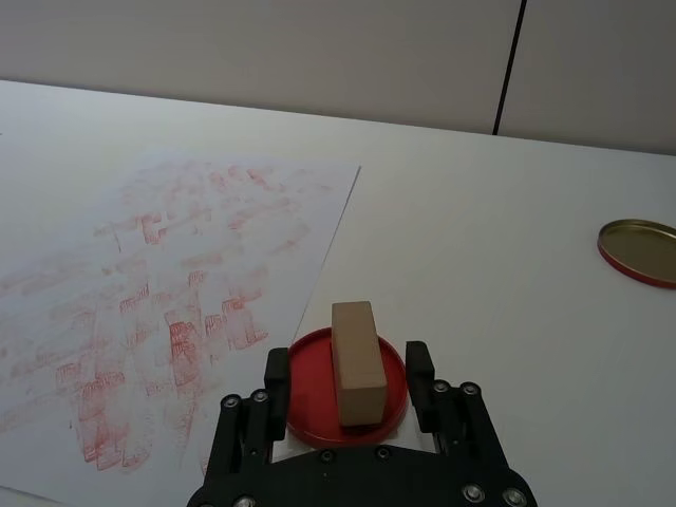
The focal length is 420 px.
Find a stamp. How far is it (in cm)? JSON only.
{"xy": [358, 360], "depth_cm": 17.1}
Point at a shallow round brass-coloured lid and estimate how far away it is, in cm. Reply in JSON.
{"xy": [641, 252], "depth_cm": 27.6}
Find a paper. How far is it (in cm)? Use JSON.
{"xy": [160, 275], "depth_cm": 27.4}
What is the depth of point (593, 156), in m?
0.376
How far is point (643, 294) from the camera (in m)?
0.252
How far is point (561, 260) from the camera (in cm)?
27.8
